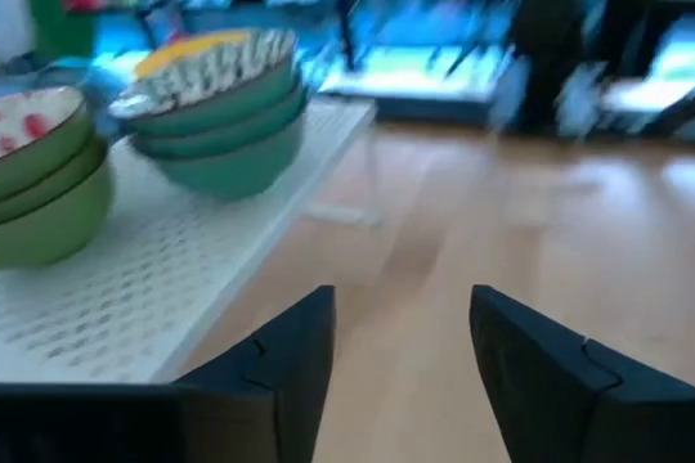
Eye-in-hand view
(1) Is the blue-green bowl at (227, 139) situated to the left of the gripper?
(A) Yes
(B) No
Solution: (A) Yes
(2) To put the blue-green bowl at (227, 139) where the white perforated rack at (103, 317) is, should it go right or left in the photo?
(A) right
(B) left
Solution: (B) left
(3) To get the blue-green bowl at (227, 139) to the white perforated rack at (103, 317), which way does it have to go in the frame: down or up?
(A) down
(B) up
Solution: (A) down
